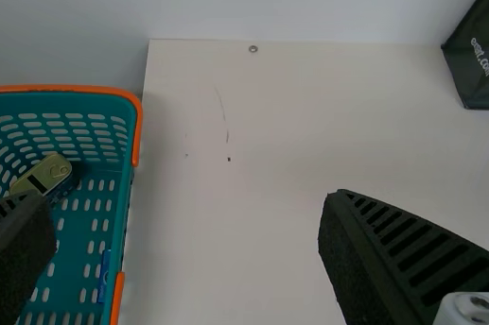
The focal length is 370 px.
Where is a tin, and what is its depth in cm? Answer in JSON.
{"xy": [44, 176], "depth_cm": 59.7}
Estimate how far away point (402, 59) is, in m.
0.600
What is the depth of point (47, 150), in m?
0.612
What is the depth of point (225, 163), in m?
0.506
